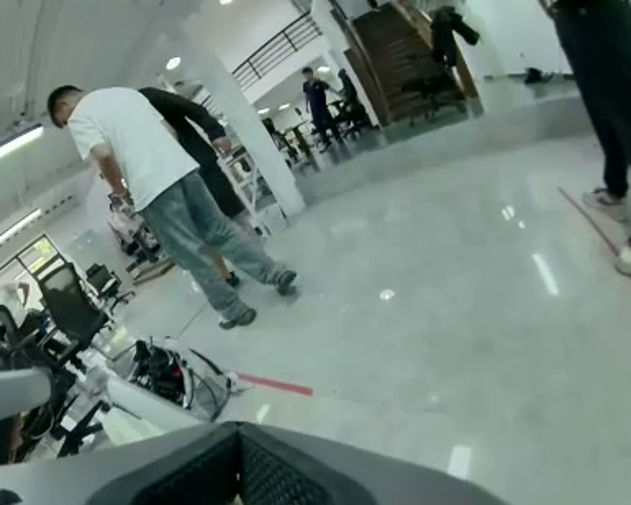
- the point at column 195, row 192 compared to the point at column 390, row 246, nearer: point at column 195, row 192
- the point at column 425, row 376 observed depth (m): 0.68
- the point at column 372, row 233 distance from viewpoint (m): 1.64
